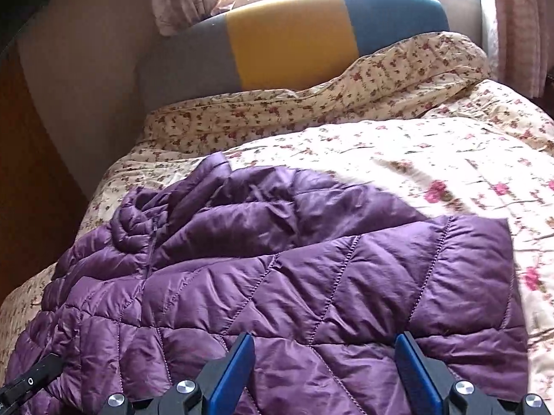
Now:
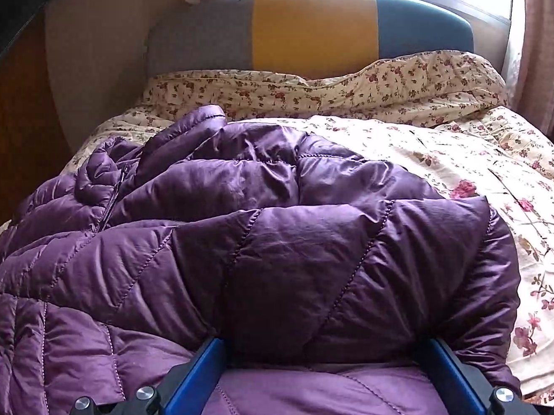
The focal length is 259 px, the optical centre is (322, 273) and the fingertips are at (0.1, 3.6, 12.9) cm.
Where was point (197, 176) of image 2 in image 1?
[219, 221]
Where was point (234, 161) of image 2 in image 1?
[245, 204]
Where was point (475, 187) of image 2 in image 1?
[446, 185]
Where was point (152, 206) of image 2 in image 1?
[188, 249]
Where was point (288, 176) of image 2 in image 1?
[288, 212]
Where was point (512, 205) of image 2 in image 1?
[486, 192]
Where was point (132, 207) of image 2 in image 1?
[172, 252]
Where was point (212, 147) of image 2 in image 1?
[225, 195]
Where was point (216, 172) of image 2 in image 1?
[233, 216]
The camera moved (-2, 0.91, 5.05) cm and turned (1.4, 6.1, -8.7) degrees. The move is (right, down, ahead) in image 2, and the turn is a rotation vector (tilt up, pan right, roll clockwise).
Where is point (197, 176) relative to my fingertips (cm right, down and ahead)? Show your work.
In image 1: (219, 221)
Lens distortion: too large to triangulate
Depth by eye ≈ 13.8 cm
Right of the camera ≈ -7.7 cm
Down from the camera ≈ -6.0 cm
From the fingertips = (right, down, depth) − fingertips = (-7.7, -6.0, 13.8) − (0.1, 3.6, 12.9) = (-7.8, -9.6, 0.9) cm
Would the fingertips close on that exact spot? no
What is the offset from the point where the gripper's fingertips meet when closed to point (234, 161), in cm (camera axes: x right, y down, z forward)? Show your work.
In image 1: (245, 204)
Lens distortion: too large to triangulate
Depth by eye ≈ 14.6 cm
Right of the camera ≈ -5.5 cm
Down from the camera ≈ -7.1 cm
From the fingertips = (right, down, depth) − fingertips = (-5.5, -7.1, 14.6) − (0.1, 3.6, 12.9) = (-5.6, -10.7, 1.7) cm
Would the fingertips close on that exact spot? no
